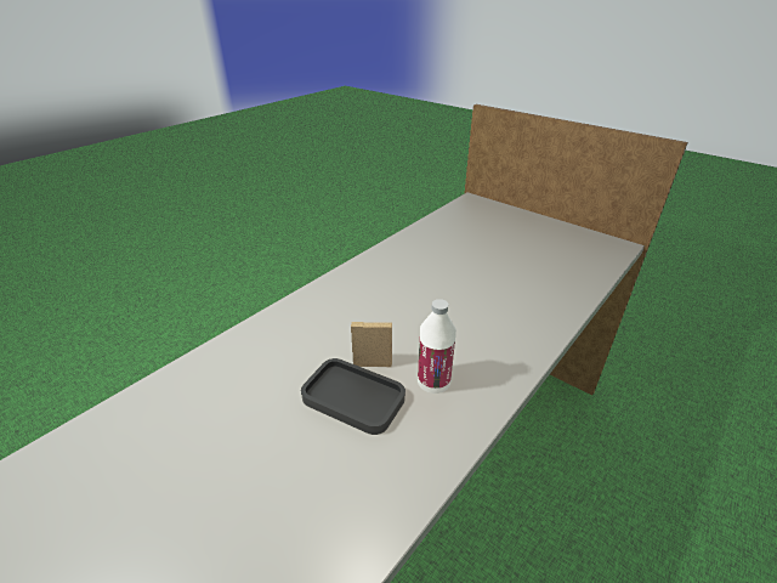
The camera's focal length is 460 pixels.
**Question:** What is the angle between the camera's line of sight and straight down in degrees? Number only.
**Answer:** 55

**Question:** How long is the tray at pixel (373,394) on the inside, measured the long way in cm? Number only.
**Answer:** 17.2

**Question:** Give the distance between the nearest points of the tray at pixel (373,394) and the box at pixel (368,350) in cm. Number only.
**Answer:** 1.4

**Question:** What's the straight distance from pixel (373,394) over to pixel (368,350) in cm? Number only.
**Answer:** 9.4

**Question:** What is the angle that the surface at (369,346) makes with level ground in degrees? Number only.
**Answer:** 90

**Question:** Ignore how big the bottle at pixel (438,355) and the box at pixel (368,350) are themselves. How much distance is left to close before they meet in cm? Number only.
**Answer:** 6.2

